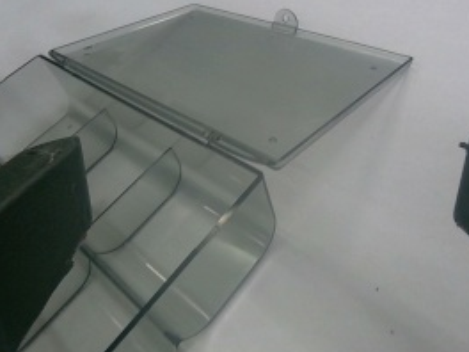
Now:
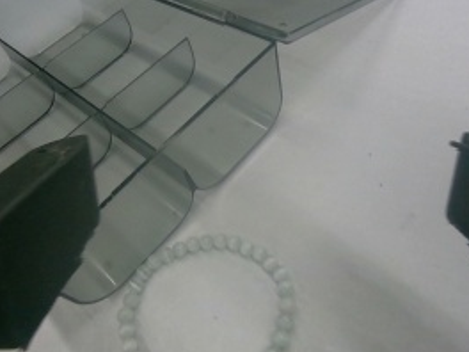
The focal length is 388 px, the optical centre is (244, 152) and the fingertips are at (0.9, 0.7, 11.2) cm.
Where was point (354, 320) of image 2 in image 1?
out of view
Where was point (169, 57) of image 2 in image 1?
[156, 165]
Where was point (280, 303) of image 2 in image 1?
out of view
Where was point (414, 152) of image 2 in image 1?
[428, 286]
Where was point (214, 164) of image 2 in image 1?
[200, 308]
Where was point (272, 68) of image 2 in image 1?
[262, 198]
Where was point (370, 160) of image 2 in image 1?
[377, 297]
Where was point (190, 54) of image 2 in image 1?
[176, 161]
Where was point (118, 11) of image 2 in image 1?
[101, 110]
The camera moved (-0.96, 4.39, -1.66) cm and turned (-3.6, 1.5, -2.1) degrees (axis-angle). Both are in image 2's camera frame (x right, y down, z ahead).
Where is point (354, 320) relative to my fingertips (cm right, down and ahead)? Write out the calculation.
Match in image 1: out of view, so can't triangulate
Depth ≈ 13.1 cm
Right of the camera = (x − centre x) × depth / focal length = (354 − 244) × 13.1 / 388 = 3.7 cm
Down from the camera = (y − centre y) × depth / focal length = (320 − 152) × 13.1 / 388 = 5.7 cm
Offset = (right, down, depth) − fingertips = (3.7, 5.7, 13.1) − (0.9, 0.7, 11.2) = (2.8, 5.0, 1.9) cm
Between the fingers? no
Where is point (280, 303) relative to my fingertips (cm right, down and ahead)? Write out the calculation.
Match in image 1: out of view, so can't triangulate
Depth ≈ 13.9 cm
Right of the camera = (x − centre x) × depth / focal length = (280 − 244) × 13.9 / 388 = 1.3 cm
Down from the camera = (y − centre y) × depth / focal length = (303 − 152) × 13.9 / 388 = 5.4 cm
Offset = (right, down, depth) − fingertips = (1.3, 5.4, 13.9) − (0.9, 0.7, 11.2) = (0.4, 4.7, 2.7) cm
Between the fingers? no
